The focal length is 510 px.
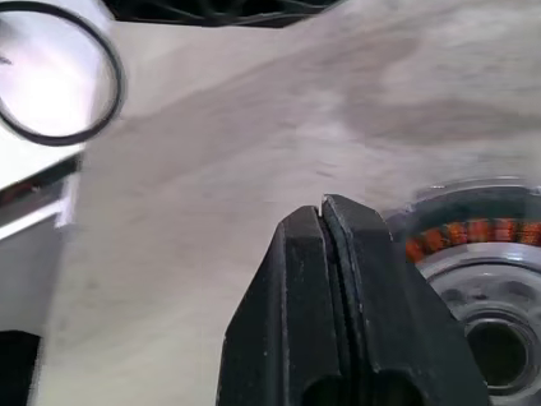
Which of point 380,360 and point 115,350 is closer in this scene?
point 380,360

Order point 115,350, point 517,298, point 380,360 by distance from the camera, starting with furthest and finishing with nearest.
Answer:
point 115,350 > point 517,298 > point 380,360

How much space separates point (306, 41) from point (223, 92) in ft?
0.16

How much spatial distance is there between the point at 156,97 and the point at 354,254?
0.673 ft

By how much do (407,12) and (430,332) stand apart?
197mm

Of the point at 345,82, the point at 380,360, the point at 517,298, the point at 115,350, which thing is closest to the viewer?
the point at 380,360

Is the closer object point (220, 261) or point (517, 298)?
point (517, 298)

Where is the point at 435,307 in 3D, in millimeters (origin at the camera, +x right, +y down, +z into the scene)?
(23, 14, 71)

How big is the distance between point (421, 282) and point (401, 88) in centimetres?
13.4

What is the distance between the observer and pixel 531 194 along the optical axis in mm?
111

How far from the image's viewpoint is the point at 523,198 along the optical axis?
11.2cm

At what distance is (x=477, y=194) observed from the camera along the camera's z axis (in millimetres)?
118

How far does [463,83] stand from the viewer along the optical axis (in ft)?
0.60

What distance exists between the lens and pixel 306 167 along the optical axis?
18.2 cm

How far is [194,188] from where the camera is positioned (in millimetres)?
198

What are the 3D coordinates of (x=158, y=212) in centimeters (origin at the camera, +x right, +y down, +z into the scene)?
(-4.3, 0.4, 19.6)

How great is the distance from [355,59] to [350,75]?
0.038 ft

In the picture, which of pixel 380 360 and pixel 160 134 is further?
pixel 160 134

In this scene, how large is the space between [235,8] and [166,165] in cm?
10.7

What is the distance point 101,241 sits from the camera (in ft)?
0.64

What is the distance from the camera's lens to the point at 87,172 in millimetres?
232

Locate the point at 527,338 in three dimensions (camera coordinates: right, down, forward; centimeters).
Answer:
(4.9, 2.6, 9.7)

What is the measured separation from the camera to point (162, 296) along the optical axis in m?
0.17
